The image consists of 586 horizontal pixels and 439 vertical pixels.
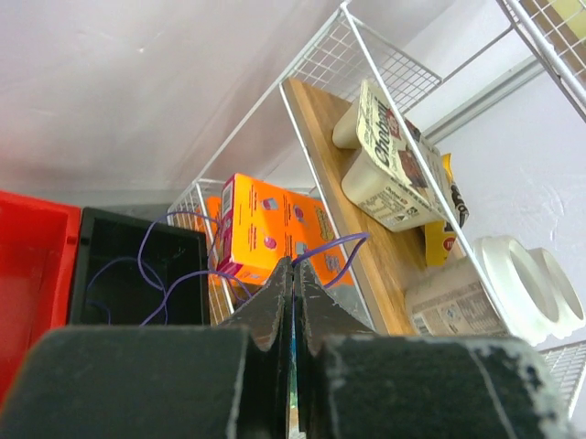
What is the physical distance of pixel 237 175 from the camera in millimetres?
379

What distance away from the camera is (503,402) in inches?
1.16

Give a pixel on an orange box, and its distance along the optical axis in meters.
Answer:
(270,230), 0.369 meters

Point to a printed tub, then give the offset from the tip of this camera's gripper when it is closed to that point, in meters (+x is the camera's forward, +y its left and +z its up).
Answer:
(389, 160), offset (0.105, -0.067, 0.062)

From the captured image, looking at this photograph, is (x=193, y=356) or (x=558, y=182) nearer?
(x=193, y=356)

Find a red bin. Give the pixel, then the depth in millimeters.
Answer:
(32,265), 331 millimeters

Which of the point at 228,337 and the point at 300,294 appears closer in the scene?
the point at 228,337

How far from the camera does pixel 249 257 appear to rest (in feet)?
1.117

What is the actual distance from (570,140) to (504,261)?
1.690 feet

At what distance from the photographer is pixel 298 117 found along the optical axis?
29.6cm

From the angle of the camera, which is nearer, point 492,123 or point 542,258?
point 542,258

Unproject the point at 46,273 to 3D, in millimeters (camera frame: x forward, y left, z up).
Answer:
(322, 229, -49)

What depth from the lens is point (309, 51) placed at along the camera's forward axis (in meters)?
0.292

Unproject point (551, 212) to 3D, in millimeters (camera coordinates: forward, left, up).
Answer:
(603, -429, 13)

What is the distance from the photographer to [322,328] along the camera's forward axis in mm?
78

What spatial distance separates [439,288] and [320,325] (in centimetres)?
18.7

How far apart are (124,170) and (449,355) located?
448 millimetres

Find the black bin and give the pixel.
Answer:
(123, 242)

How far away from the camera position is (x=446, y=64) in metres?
0.502

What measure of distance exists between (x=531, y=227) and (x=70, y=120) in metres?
0.691

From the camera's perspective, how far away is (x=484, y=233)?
26.45 inches
